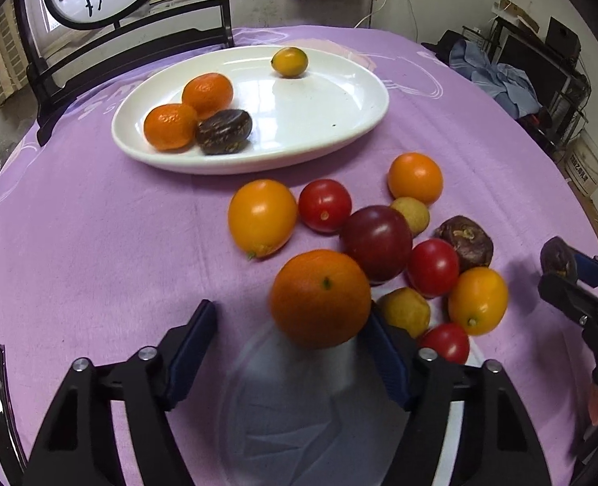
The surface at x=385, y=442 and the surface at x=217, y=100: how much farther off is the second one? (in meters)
Approximately 0.086 m.
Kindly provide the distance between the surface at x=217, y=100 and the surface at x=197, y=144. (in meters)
Best guess: 0.044 m.
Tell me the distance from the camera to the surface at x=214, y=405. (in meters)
Estimated at 0.094 m.
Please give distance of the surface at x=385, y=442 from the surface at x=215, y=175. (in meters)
About 0.191 m apart.
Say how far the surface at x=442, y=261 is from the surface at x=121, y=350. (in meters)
0.176 m
